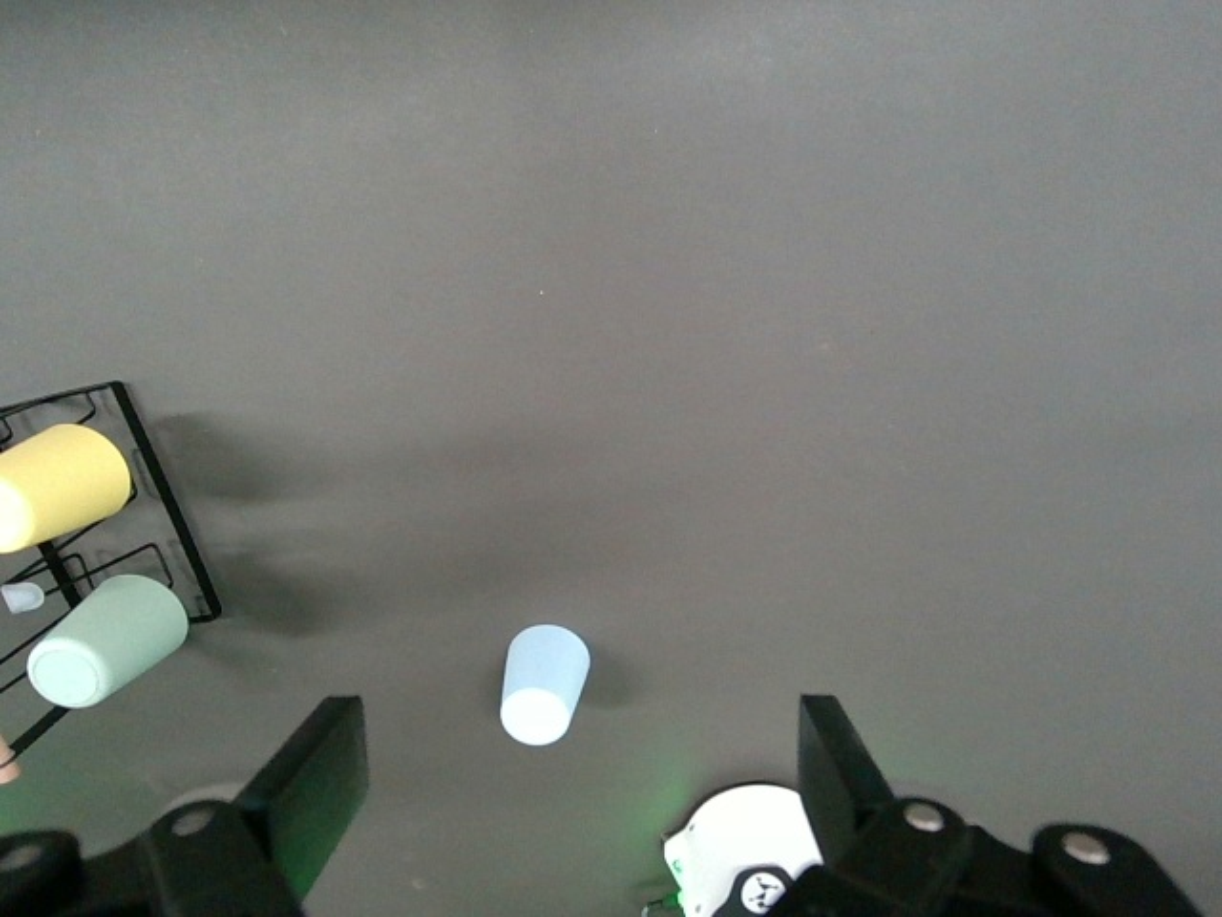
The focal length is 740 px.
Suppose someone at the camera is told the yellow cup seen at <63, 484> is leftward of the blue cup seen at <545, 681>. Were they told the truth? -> yes
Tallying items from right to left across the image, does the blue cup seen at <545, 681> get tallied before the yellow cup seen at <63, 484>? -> yes
